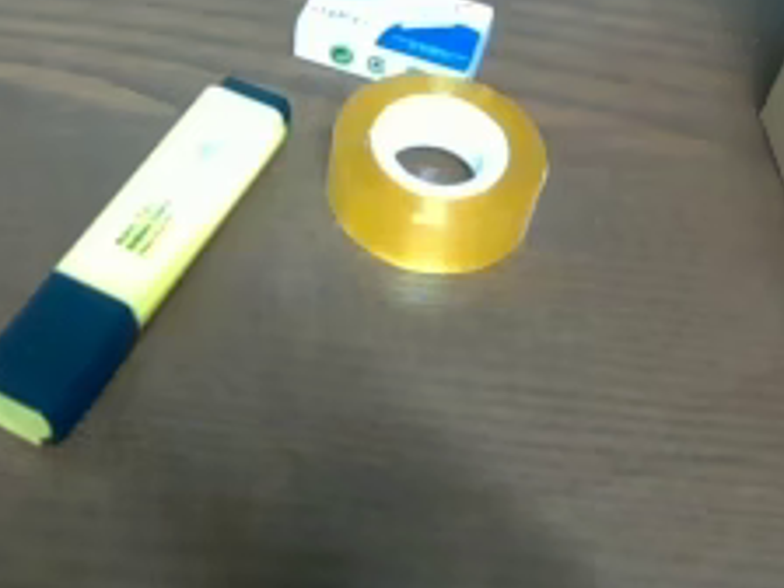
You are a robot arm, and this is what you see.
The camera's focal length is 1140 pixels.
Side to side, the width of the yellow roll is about 54 mm.
